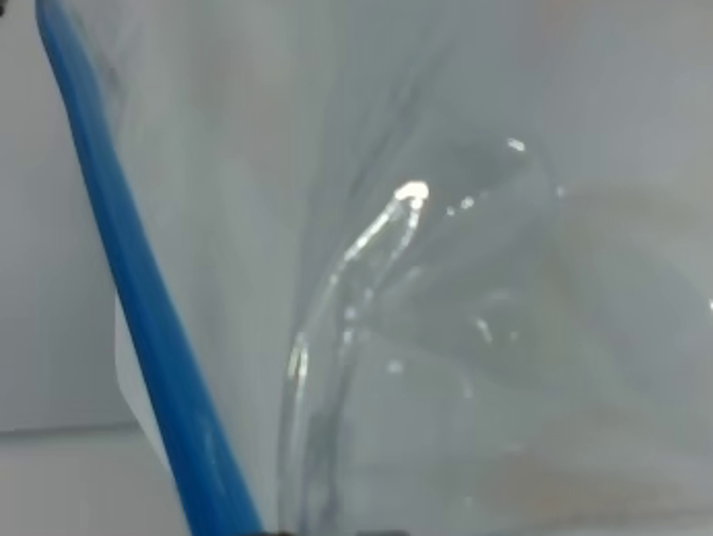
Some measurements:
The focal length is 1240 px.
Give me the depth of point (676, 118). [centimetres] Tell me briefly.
Approximately 29.3 centimeters.
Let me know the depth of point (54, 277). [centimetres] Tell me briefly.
The camera is 90.1 centimeters from point (54, 277).
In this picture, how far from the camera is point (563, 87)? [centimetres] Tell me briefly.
32.4 centimeters or so.
